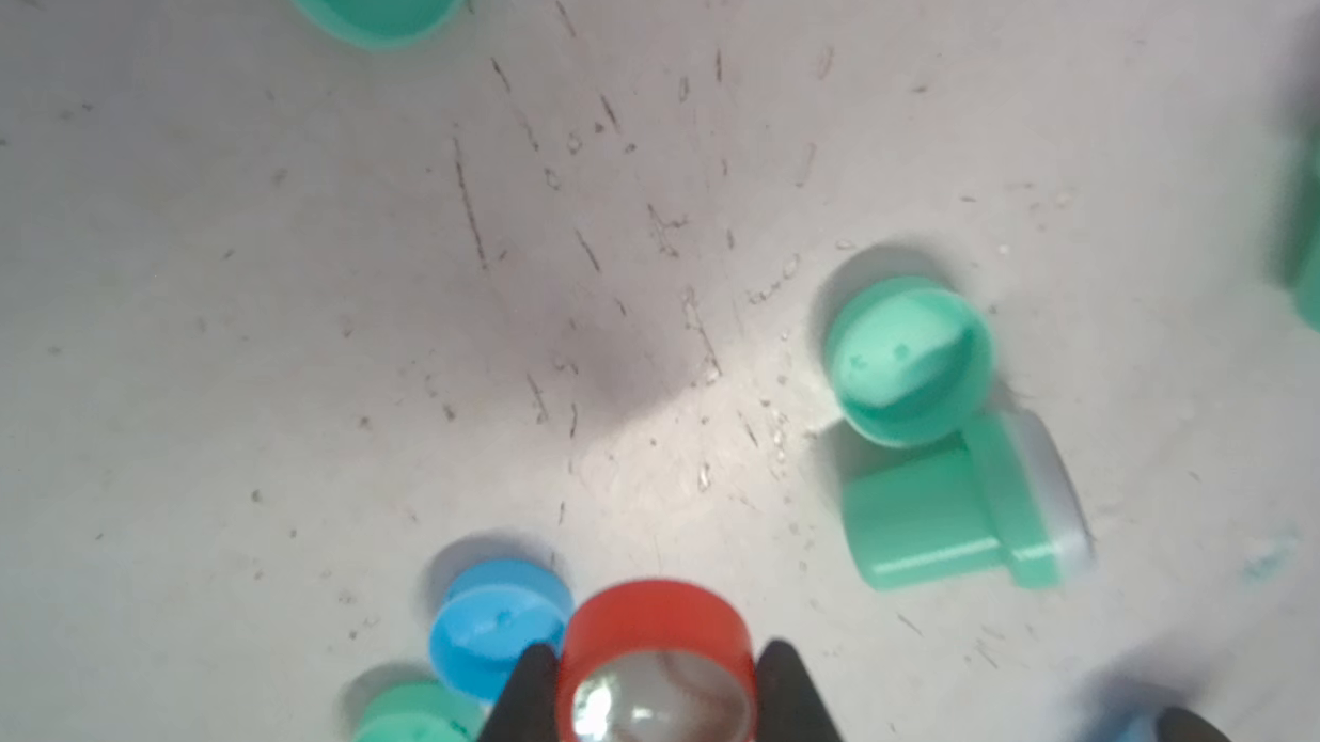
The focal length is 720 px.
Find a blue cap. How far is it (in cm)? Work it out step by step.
Pixel: (505, 610)
Endpoints: (435, 671), (554, 575)
Span in pixels = sqrt((554 - 435)^2 + (671 - 575)^2) = 153 px
True span: about 2.8 cm
Depth = focal length * true span / span in pixels = 720 * 2.8 / 153 = 13.2 cm
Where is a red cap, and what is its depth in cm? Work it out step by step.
Pixel: (655, 658)
Endpoints: (559, 684), (755, 684)
Span in pixels = 755 - 559 = 196 px
True span: about 2.4 cm
Depth = focal length * true span / span in pixels = 720 * 2.4 / 196 = 8.8 cm
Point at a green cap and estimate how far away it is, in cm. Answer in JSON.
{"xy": [420, 725], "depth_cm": 14.3}
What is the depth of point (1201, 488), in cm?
13.8
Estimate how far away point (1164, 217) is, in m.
0.12
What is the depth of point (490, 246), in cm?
11.5
